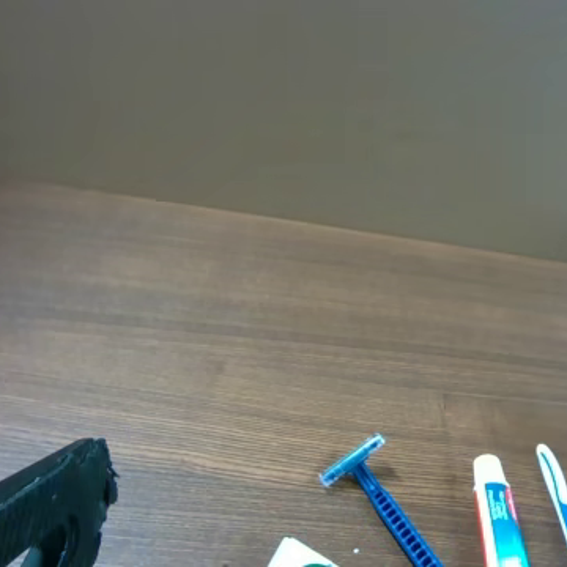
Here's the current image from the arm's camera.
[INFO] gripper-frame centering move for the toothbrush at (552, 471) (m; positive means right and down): 0.120, 0.172
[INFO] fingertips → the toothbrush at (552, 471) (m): 0.266
